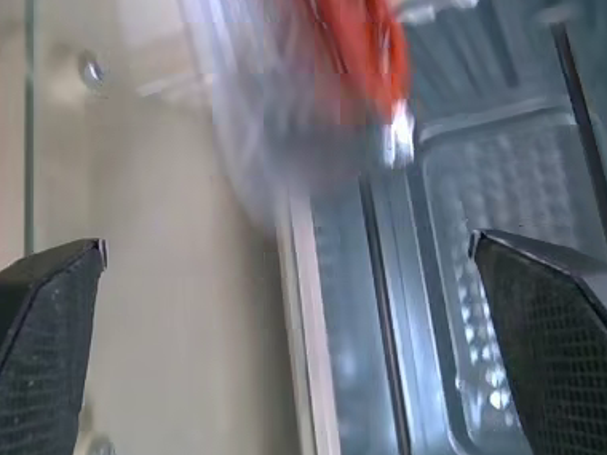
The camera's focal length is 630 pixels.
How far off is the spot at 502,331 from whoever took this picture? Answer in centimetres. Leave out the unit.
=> 9.7
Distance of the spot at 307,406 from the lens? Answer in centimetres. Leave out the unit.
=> 28.2
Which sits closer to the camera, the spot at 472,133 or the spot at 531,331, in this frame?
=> spot at 531,331
